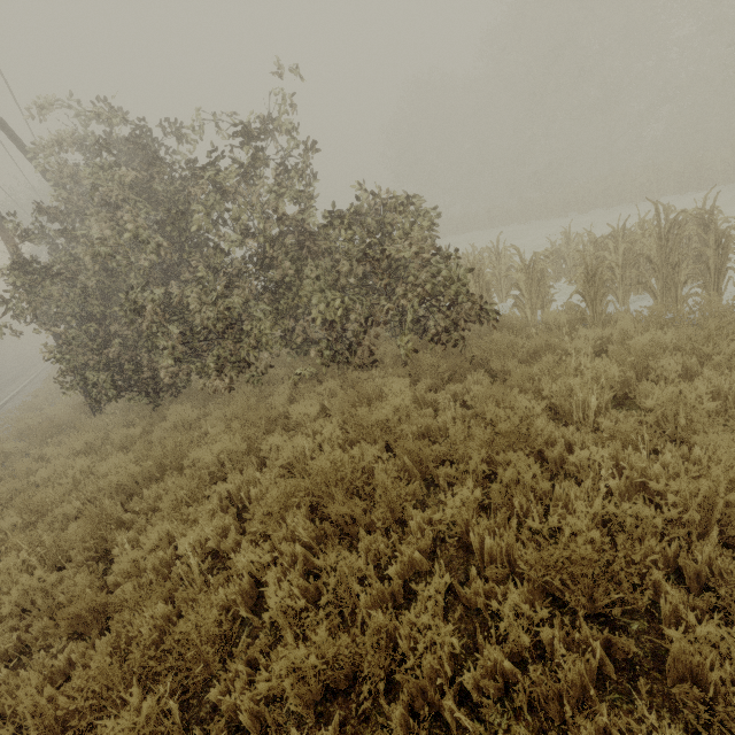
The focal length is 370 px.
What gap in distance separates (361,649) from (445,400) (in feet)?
12.9

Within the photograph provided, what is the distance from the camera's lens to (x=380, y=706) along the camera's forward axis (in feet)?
8.30

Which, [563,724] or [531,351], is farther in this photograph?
[531,351]

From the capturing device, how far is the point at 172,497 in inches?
197

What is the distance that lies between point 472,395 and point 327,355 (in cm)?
287

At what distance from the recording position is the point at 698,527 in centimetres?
277

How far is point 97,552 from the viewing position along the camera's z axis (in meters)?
5.00

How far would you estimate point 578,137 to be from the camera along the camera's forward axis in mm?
32500

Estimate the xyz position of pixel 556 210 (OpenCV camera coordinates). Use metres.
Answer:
(12.70, -10.54, 24.70)

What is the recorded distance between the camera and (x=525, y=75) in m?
28.6

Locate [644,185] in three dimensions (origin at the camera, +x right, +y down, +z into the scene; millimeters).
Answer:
(14905, -9782, 19750)

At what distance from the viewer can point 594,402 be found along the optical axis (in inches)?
169

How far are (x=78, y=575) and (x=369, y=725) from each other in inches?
156

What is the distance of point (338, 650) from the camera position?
108 inches

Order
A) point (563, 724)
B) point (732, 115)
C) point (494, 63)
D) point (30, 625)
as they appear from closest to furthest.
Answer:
1. point (563, 724)
2. point (30, 625)
3. point (732, 115)
4. point (494, 63)

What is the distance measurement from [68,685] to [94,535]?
2.06 meters

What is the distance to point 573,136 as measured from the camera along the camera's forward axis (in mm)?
31953

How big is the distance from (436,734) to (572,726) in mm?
805

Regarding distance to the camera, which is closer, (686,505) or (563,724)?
(563,724)

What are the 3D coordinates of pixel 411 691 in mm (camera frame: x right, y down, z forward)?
(284, 2081, 2357)

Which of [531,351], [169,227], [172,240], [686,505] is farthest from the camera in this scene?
[172,240]

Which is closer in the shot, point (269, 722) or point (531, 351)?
point (269, 722)

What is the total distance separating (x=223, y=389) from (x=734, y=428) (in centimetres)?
671
